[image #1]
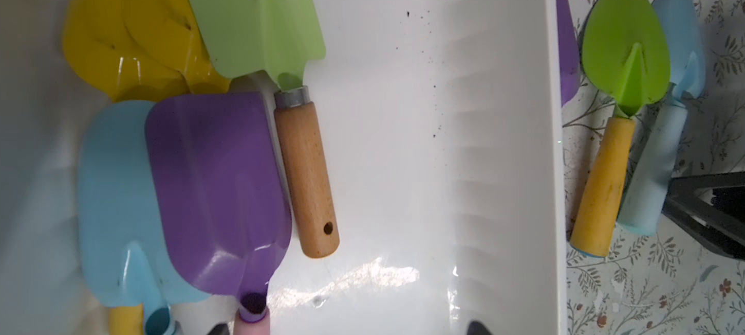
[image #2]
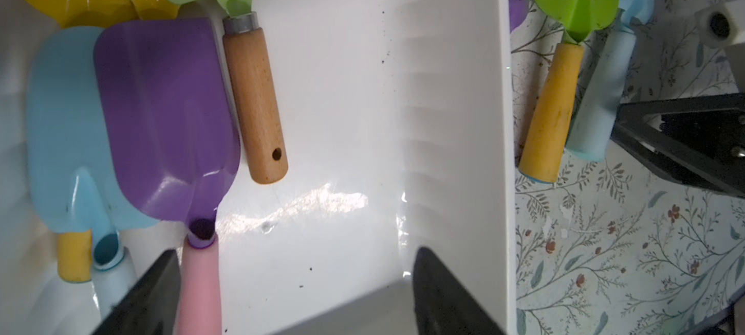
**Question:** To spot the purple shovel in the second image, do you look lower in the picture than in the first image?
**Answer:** no

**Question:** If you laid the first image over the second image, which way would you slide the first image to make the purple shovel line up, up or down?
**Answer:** up

